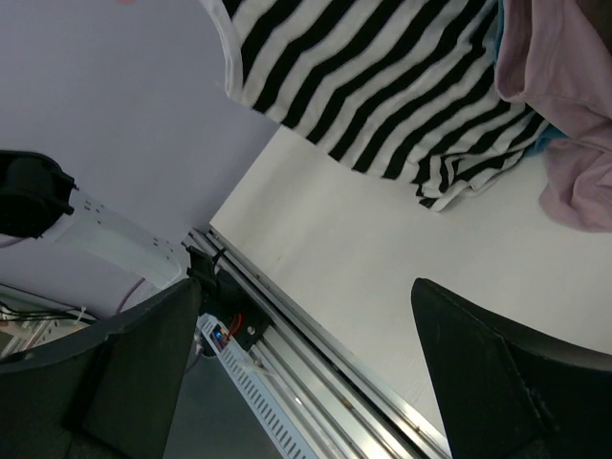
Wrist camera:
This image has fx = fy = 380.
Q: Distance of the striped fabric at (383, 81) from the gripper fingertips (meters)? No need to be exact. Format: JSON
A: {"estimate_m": 0.32}
